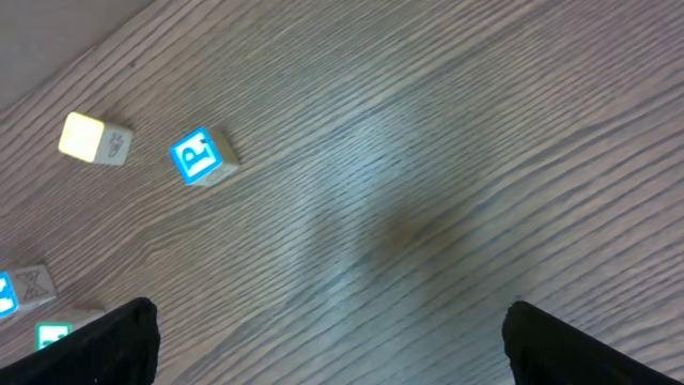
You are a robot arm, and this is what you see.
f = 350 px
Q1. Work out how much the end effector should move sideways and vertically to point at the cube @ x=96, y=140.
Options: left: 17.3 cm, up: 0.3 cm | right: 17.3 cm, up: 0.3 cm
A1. left: 17.3 cm, up: 0.3 cm

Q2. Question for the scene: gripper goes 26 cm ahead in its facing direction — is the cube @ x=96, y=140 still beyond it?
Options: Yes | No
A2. No

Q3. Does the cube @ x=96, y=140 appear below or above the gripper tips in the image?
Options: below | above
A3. above

